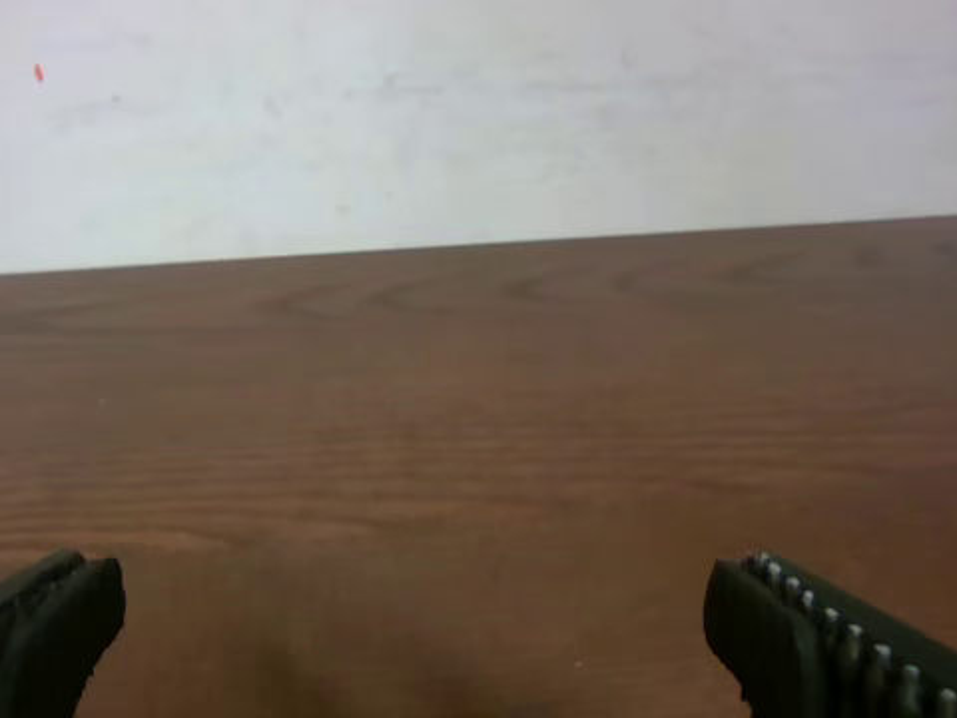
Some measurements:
(1) How much more forward travel do the fingers need to be level with the wooden side board located at <417, 459>? Measure in centimetres. Just the number.
Solution: 23.3
